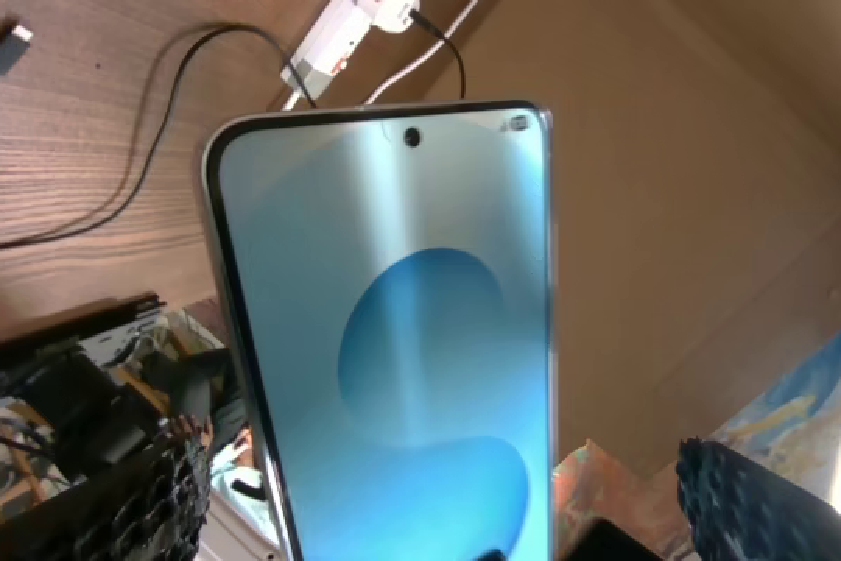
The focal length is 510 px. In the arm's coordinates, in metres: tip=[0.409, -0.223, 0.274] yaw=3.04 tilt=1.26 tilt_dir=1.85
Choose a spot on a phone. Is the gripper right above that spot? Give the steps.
Phone: at (382, 239)
Spot straight below the gripper: (290, 322)
Gap right in the image ≈ 0.023 m
Gap up in the image ≈ -0.008 m, ignoring height (the point only appears above the landing spot because of the viewpoint)
Image right, in the arm's axes = (cos(yaw), sin(yaw)) = (cos(3.04), sin(3.04)) = (-0.995, 0.101)
Image up, in the arm's axes = (-sin(yaw), cos(yaw)) = (-0.101, -0.995)
Move = gap right * image right + gap up * image up = 0.023 * (-0.995, 0.101) + (-0.008) * (-0.101, -0.995) = (-0.022, 0.010) m
New position = tip + move = (0.409, -0.223) + (-0.022, 0.010) = (0.387, -0.213) m
Length of the move = sqrt((-0.022)^2 + 0.010^2) = 0.024 m
Lined up (within 0.02 m)? 0.024 >= 0.02, so no
